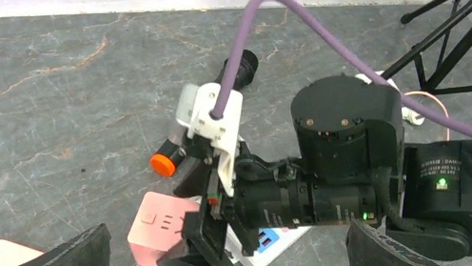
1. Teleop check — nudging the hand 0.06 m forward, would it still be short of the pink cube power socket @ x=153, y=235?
Yes
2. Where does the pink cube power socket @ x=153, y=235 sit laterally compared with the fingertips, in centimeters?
Left by 7.6 cm
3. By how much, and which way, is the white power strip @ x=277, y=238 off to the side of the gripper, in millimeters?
Right by 53 mm
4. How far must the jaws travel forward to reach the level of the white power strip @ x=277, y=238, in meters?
Roughly 0.179 m
